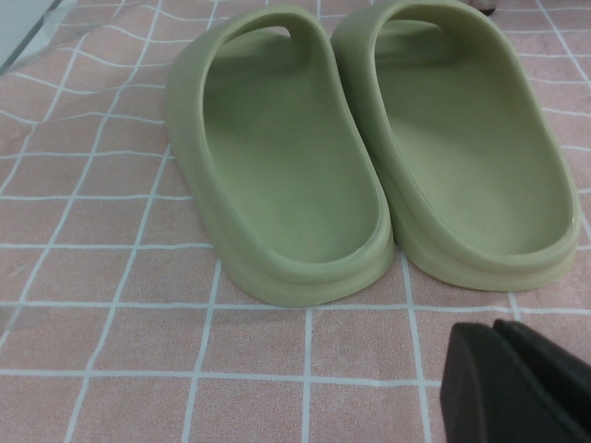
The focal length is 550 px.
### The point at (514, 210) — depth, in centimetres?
28.7 cm

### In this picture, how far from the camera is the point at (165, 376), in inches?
9.7 in

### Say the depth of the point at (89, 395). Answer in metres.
0.239 m

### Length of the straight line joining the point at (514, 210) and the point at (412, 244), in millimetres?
56 mm

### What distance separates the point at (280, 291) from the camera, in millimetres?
261 mm

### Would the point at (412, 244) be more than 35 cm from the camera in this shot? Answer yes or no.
No

